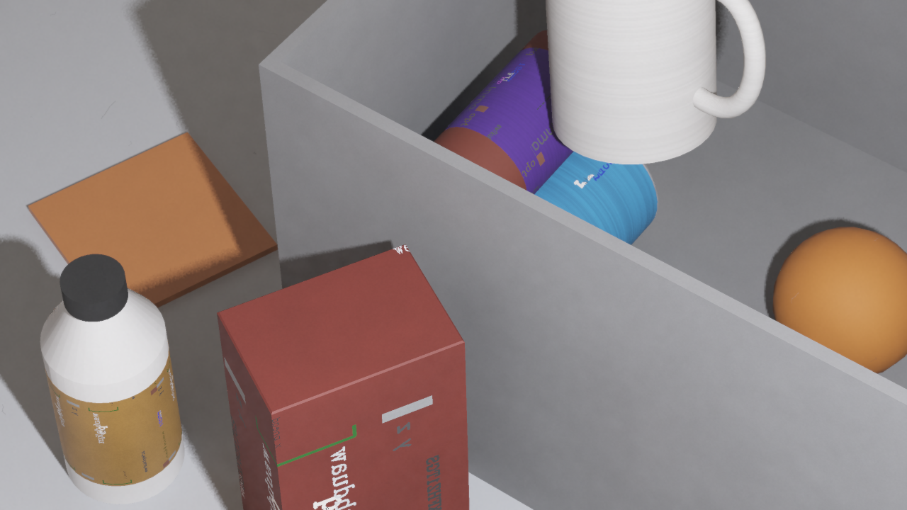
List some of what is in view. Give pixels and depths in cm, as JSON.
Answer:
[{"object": "tile", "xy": [157, 221], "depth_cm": 147.0}]

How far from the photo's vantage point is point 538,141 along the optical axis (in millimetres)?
1346

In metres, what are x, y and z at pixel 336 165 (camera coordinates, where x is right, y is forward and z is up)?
(-0.053, 1.256, 0.041)

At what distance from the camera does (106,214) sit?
1.48 m

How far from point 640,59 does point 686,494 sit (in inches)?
7.85

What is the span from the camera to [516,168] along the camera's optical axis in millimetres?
1336

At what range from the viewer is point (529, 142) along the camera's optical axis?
4.404 feet

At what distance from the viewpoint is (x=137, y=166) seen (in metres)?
1.50

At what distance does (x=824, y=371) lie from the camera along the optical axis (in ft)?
3.71

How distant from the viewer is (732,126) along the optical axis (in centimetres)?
150.8

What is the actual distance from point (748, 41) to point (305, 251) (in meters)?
0.23

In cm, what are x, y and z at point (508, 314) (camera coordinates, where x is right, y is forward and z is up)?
(2.5, 124.9, -2.7)

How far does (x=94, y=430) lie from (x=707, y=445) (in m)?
0.30

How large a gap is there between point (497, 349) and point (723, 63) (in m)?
0.31

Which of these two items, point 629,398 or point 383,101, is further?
point 383,101

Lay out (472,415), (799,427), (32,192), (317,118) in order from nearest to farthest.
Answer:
(799,427)
(317,118)
(472,415)
(32,192)

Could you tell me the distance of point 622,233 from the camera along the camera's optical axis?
1.40 meters

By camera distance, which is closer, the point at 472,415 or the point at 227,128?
the point at 472,415
